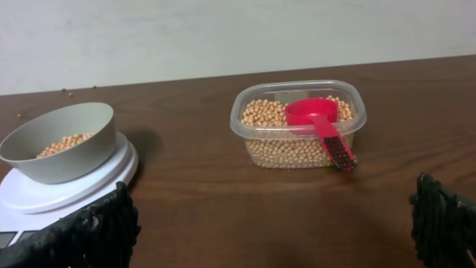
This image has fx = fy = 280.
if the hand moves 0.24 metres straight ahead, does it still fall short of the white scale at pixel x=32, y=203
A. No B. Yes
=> A.
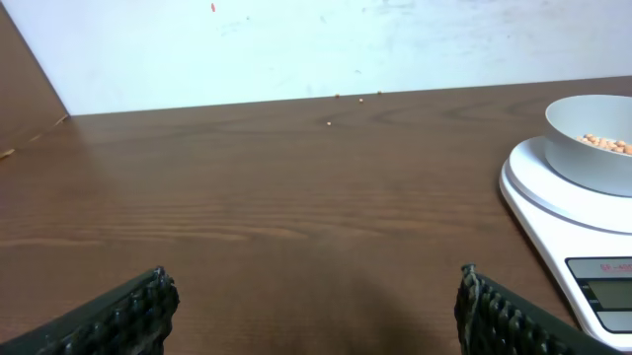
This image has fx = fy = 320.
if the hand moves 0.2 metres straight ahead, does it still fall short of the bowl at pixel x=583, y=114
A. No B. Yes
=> B.
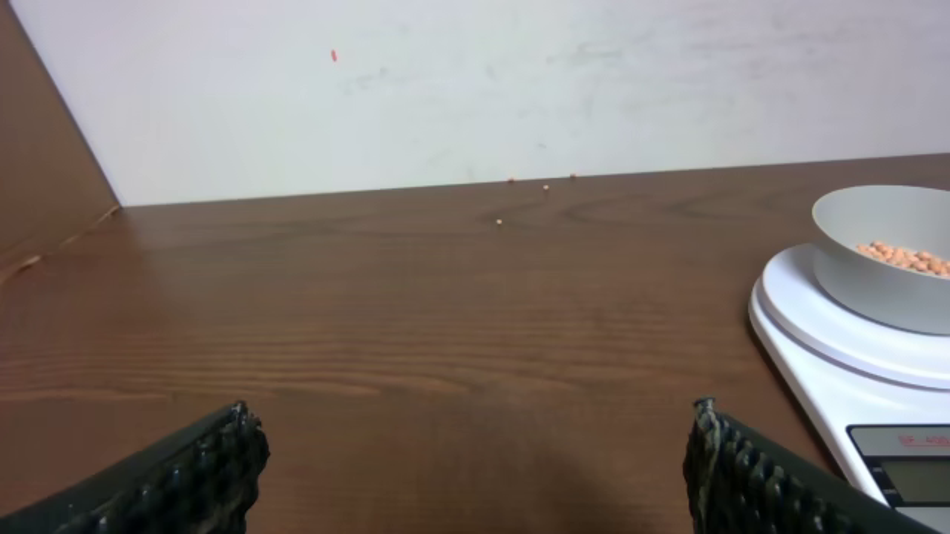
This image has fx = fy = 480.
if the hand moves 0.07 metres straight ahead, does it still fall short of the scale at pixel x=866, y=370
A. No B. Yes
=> B.
